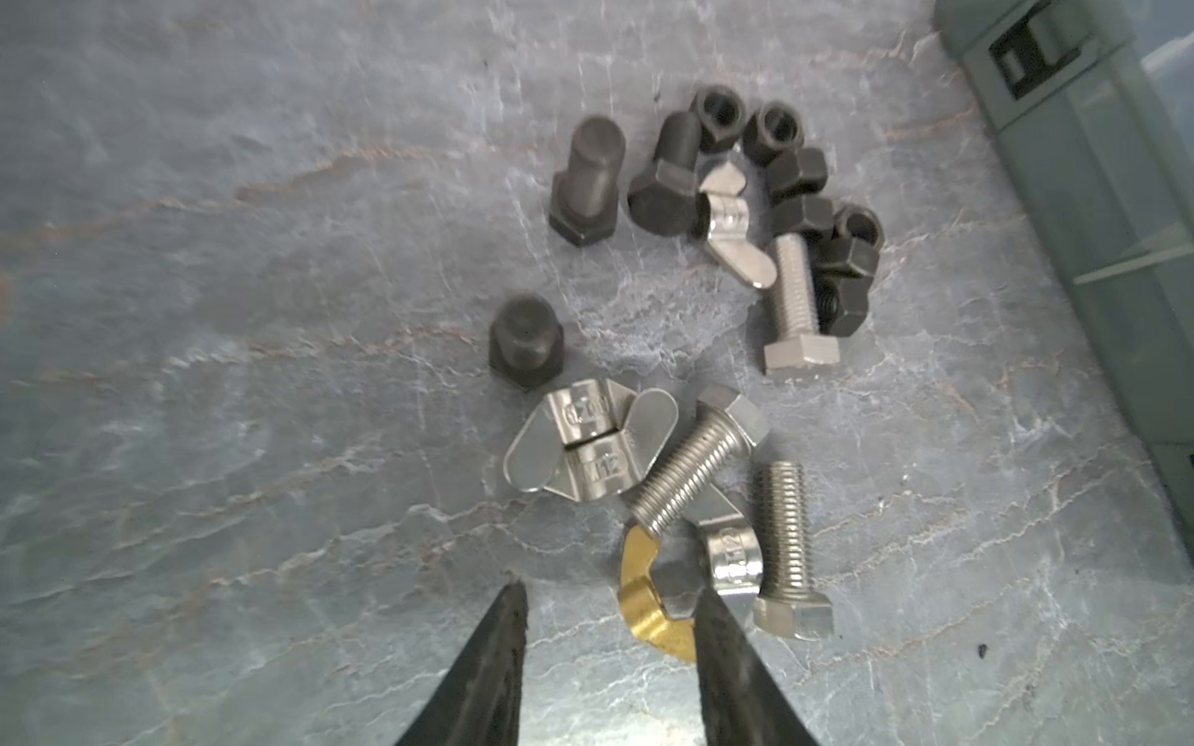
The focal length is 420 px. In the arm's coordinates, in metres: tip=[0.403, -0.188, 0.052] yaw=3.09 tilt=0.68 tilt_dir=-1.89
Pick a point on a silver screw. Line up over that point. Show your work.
Silver screw: at (731, 426)
Where the gripper would land: (578, 559)
Gap right in the image ≈ 0.046 m
Gap up in the image ≈ 0.039 m
Image right, in the arm's axes = (cos(yaw), sin(yaw)) = (cos(3.09), sin(3.09)) = (-0.999, 0.052)
Image up, in the arm's axes = (-sin(yaw), cos(yaw)) = (-0.052, -0.999)
Move = gap right * image right + gap up * image up = 0.046 * (-0.999, 0.052) + 0.039 * (-0.052, -0.999) = (-0.048, -0.037) m
New position = tip + move = (0.403, -0.188) + (-0.048, -0.037) = (0.355, -0.225) m
Distance to move = sqrt((-0.048)^2 + (-0.037)^2) = 0.061 m
Lined up to begin with (within 0.02 m)? 0.061 >= 0.02, so no
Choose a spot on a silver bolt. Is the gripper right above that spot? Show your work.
Silver bolt: at (793, 612)
Where the gripper would land: (578, 559)
Gap right in the image ≈ 0.063 m
Gap up in the image ≈ -0.013 m
Image right, in the arm's axes = (cos(yaw), sin(yaw)) = (cos(3.09), sin(3.09)) = (-0.999, 0.052)
Image up, in the arm's axes = (-sin(yaw), cos(yaw)) = (-0.052, -0.999)
Move = gap right * image right + gap up * image up = 0.063 * (-0.999, 0.052) + (-0.013) * (-0.052, -0.999) = (-0.062, 0.016) m
New position = tip + move = (0.403, -0.188) + (-0.062, 0.016) = (0.341, -0.172) m
Distance to move = sqrt((-0.062)^2 + 0.016^2) = 0.064 m
Lined up (within 0.02 m)? 0.064 >= 0.02, so no
